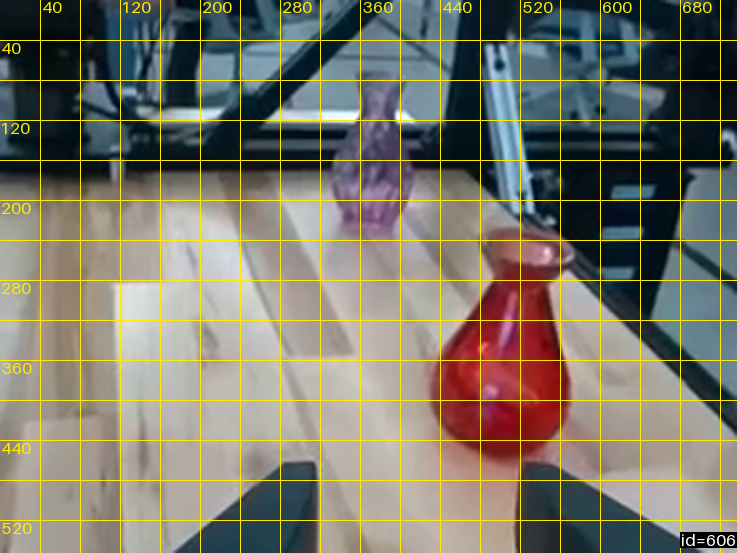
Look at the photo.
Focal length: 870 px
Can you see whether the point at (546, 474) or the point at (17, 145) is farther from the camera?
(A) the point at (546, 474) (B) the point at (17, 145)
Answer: B
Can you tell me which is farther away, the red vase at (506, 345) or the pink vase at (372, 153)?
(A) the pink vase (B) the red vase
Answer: A
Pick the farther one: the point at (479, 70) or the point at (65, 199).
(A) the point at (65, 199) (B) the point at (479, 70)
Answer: B
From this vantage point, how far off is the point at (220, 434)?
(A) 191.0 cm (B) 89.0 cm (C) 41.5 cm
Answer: C
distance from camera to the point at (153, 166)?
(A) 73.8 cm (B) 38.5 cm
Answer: A
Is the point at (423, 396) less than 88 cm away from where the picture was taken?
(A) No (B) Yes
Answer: B
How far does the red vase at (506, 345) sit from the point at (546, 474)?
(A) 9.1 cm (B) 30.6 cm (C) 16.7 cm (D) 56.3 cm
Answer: B
